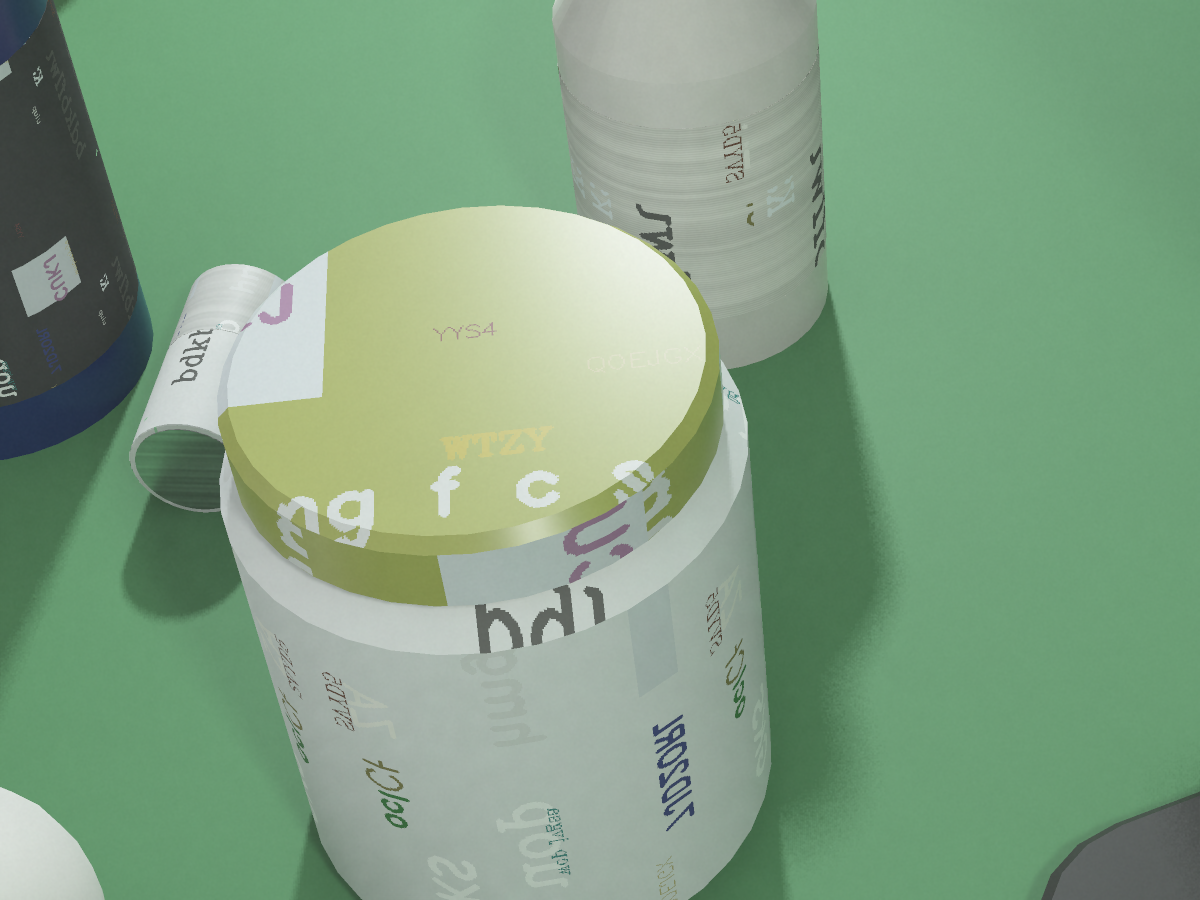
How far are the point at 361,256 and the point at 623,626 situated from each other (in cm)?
7.8

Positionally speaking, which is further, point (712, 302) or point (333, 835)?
point (712, 302)

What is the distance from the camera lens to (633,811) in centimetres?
38.7

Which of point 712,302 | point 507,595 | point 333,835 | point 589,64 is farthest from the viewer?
point 712,302

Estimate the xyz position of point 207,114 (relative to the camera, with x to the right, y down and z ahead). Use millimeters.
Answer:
(-99, -84, 599)

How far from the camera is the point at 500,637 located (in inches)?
13.83

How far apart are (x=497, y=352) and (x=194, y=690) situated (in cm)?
13.1

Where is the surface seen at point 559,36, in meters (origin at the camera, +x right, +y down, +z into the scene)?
(-0.008, -0.082, 0.475)

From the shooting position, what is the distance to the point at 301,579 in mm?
361

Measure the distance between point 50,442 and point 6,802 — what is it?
143 mm

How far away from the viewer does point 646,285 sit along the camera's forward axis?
1.232 ft

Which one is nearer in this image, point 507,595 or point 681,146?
point 507,595

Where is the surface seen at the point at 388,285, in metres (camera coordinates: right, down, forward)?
(-0.034, -0.026, 0.382)

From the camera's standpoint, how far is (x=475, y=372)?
0.365 m

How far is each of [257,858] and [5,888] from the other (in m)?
0.068

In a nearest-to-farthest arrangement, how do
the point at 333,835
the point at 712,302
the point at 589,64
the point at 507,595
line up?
the point at 507,595 → the point at 333,835 → the point at 589,64 → the point at 712,302

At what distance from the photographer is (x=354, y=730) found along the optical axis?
374 millimetres

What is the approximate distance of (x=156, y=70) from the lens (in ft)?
2.017

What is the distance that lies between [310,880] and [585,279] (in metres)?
0.127

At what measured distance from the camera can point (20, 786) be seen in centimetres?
45.2

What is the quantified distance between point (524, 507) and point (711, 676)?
55 millimetres

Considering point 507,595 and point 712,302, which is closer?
point 507,595

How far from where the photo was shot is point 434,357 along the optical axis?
0.368 meters
